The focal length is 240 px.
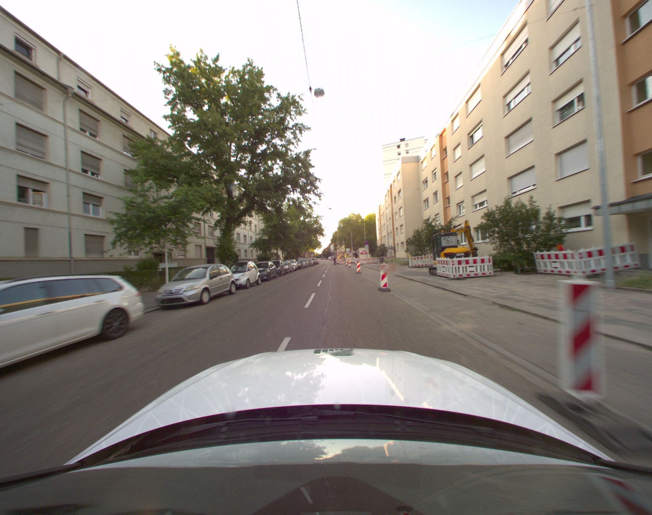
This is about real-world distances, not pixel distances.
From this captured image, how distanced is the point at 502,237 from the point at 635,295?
683cm

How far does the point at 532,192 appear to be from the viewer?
14.5 m

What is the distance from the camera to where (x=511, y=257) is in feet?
40.7

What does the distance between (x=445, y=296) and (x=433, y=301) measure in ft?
3.13

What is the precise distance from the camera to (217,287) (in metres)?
10.1

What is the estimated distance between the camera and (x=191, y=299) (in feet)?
28.4

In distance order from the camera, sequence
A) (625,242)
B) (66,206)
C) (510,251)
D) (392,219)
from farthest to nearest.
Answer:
(392,219), (66,206), (510,251), (625,242)

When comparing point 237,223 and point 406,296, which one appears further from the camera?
point 237,223

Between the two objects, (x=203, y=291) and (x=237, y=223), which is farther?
(x=237, y=223)

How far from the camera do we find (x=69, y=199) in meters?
16.7

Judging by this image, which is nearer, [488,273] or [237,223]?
[488,273]

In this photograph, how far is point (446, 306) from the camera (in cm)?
705

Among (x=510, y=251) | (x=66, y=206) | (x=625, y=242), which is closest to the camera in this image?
(x=625, y=242)

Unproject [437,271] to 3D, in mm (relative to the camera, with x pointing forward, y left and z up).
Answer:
(14752, -6484, -921)

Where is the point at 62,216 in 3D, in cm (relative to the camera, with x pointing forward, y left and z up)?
(1623, 1783, 257)

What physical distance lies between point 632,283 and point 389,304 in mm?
6954

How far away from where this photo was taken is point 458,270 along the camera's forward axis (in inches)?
509

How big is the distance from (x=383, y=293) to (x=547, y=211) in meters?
10.9

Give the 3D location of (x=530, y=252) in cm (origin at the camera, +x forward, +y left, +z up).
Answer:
(1220, -1000, 17)

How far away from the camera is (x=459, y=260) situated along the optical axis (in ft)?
41.2

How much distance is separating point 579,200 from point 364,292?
1122cm

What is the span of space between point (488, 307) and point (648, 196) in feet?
23.5

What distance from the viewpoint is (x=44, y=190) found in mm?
15415
